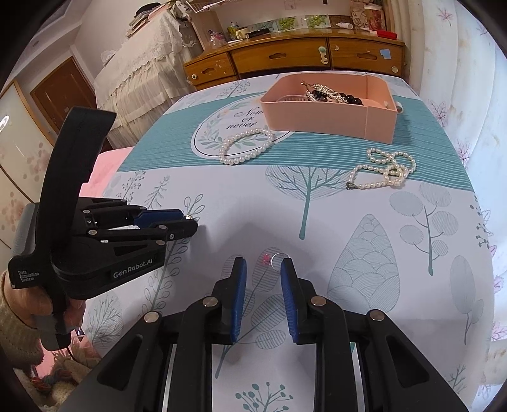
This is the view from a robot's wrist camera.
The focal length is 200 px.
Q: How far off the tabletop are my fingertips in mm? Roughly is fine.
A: Approx. 27 millimetres.
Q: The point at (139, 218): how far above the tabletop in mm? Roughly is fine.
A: Approx. 51 millimetres.
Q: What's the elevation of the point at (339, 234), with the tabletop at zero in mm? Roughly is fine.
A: Approx. 0 millimetres.
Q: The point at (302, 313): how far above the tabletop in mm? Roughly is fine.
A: Approx. 66 millimetres.
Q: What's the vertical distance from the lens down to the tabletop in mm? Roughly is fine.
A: Approx. 152 millimetres.
